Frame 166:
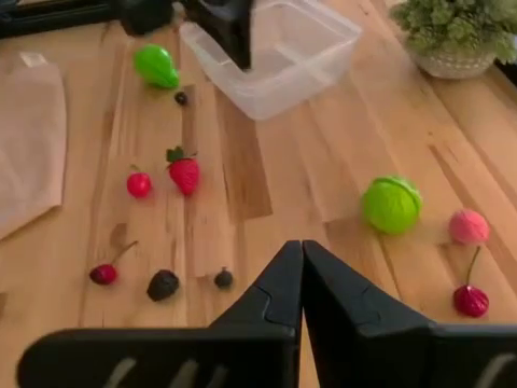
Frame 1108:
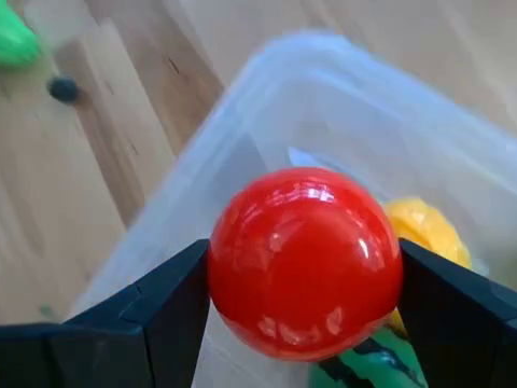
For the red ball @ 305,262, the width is 51 mm.
